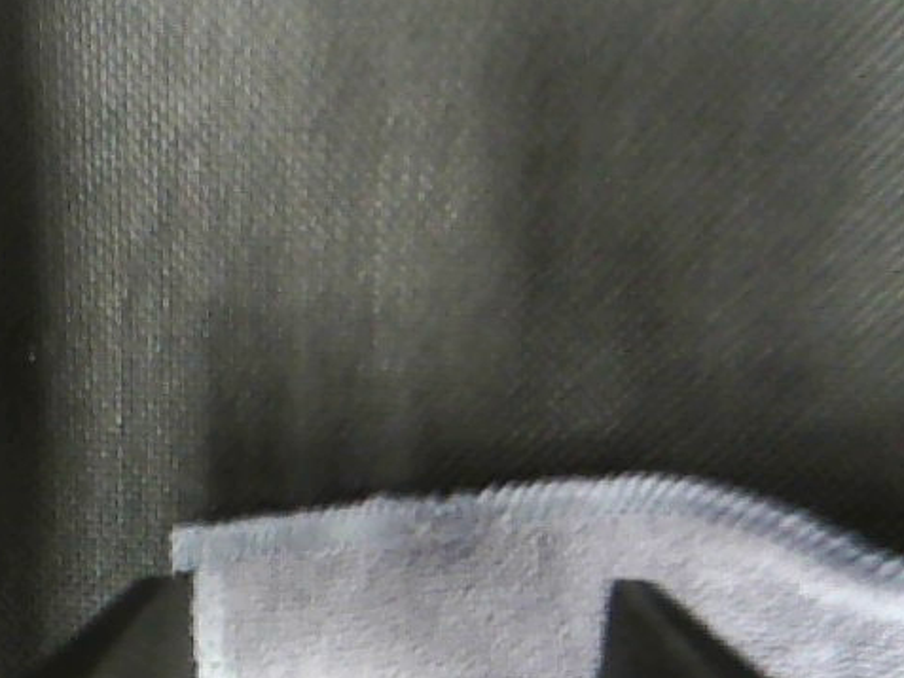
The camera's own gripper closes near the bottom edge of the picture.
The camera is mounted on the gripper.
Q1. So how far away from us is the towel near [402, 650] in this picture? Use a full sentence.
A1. Along the camera's viewing axis, the towel near [402, 650] is 15.0 cm out.

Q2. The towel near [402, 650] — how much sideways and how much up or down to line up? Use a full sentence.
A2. To point right at the towel near [402, 650], I need to shift 0.1 cm right and 1.8 cm down.

